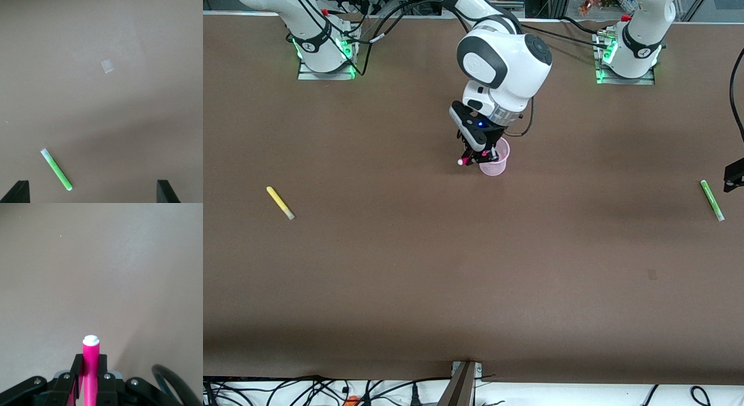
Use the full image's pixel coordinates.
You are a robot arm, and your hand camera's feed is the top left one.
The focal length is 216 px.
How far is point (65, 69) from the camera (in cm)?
53.6
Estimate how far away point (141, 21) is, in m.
0.511
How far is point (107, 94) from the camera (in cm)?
54.1
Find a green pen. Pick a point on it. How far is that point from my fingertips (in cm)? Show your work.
Where the fingertips would meet: at (94, 184), depth ≈ 16.4 cm
Green pen: at (56, 168), depth ≈ 56.9 cm
Ahead = object depth - fingertip depth = 56.9 - 16.4 = 40.5 cm
Right of the fingertips ≈ -12.5 cm
Down from the fingertips ≈ 11.2 cm
Total distance = sqrt(ahead^2 + right^2 + down^2) = sqrt(40.5^2 + (-12.5)^2 + 11.2^2) = 43.8 cm
